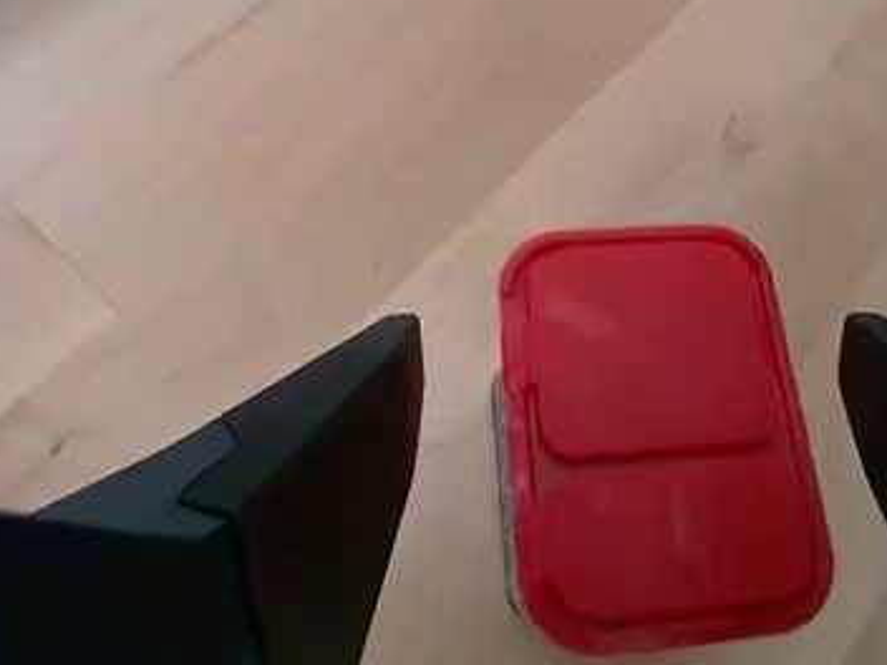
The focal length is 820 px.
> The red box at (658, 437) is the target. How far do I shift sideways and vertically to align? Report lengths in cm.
Right by 1 centimetre, down by 2 centimetres
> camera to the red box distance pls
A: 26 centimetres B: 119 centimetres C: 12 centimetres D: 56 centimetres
C
